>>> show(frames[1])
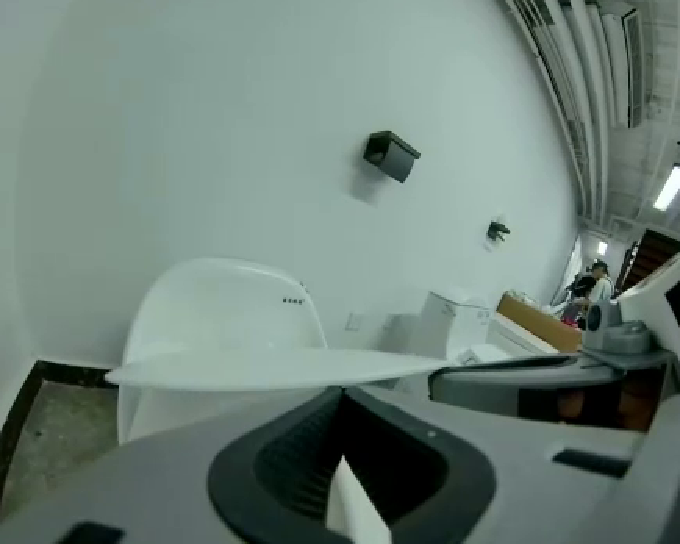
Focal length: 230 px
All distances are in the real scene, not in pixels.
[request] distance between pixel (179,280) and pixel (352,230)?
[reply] 25.2 inches
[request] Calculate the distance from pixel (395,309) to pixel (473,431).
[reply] 46.3 inches
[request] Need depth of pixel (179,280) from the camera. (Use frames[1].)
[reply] 15.2 inches
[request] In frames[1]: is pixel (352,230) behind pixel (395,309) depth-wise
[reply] no
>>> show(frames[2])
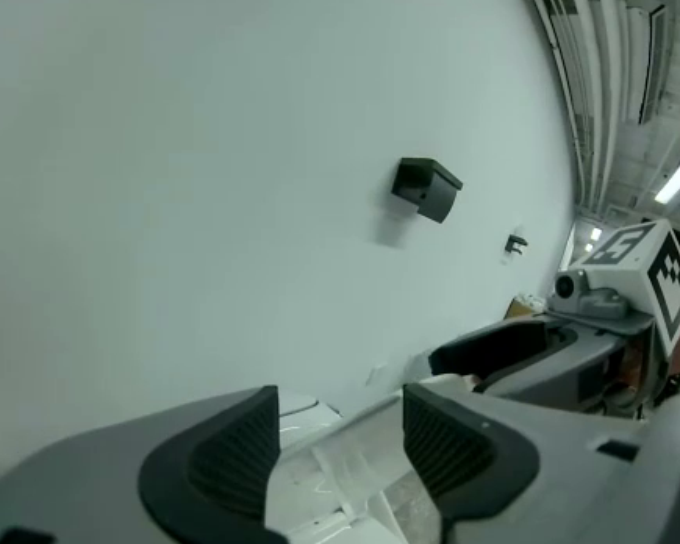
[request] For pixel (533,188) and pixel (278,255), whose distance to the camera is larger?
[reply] pixel (533,188)
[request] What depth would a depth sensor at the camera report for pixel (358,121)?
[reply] 18.5 inches
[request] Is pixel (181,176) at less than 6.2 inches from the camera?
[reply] no
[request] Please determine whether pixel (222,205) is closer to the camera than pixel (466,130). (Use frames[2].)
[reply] yes
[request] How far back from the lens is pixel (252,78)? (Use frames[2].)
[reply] 12.9 inches
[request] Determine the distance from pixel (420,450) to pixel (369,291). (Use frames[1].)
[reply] 39.3 inches
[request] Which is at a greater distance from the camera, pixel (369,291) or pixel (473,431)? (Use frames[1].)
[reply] pixel (369,291)
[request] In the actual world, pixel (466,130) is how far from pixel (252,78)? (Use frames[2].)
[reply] 28.0 inches
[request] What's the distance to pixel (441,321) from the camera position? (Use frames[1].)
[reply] 37.9 inches
